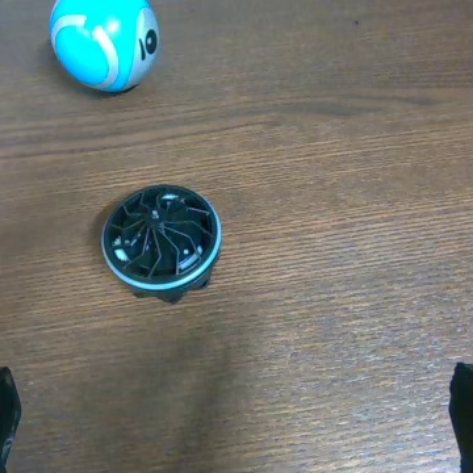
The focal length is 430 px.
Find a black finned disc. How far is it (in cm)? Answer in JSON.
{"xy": [160, 241], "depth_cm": 18.5}
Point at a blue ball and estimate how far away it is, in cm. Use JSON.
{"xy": [104, 30], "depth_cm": 21.9}
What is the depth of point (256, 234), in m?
0.212
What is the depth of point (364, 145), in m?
0.240
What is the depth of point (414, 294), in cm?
19.5
